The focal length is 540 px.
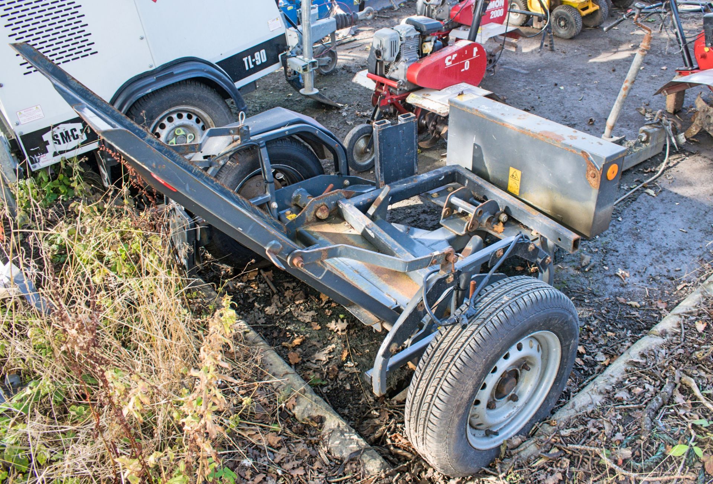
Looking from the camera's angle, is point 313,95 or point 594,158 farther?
point 313,95

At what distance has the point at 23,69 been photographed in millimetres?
4840

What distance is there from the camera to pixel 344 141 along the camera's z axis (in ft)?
18.6

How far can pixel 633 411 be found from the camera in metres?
3.14

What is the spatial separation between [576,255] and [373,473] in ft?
8.86

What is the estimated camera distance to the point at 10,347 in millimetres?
3225

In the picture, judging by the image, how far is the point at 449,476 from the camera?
9.58ft

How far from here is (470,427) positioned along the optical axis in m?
2.94

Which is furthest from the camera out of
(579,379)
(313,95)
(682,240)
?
(313,95)

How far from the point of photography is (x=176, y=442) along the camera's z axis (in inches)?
113

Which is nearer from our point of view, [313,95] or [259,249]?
[259,249]

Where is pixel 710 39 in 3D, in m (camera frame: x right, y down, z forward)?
(3.93, -2.24, 6.03)

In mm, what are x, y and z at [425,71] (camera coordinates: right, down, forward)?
(744, -1847, 5863)

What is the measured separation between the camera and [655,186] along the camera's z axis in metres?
5.42

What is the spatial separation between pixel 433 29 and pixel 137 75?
3214 mm

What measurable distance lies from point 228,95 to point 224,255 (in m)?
2.46

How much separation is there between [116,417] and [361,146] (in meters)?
3.91

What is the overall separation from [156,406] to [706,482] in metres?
2.89

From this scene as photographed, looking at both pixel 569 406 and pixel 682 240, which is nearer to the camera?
pixel 569 406

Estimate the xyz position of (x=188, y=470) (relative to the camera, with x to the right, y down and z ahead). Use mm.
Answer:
(-788, 1071, 2541)

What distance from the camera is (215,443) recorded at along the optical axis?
9.39 feet

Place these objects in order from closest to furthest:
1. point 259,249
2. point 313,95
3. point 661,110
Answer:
point 259,249
point 661,110
point 313,95

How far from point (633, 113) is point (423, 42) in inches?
115
